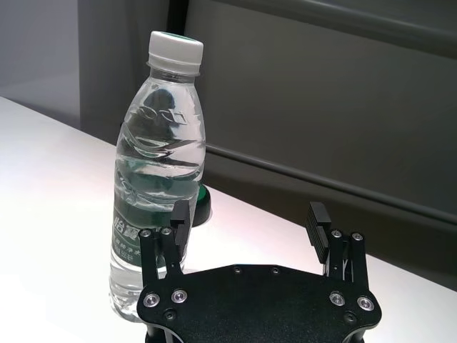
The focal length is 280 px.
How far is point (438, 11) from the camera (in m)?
0.636
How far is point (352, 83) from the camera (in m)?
0.732
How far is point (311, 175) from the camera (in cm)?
69.2
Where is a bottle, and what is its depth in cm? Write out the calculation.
Position in the image: (161, 142)
Edges: (115, 174), (200, 180)
Apparent size = √((200 − 115)² + (180 − 174)²) = 85 px
True size ≈ 5.5 cm
Depth = focal length × true size / apparent size = 280 × 5.5 / 85 = 18.1 cm
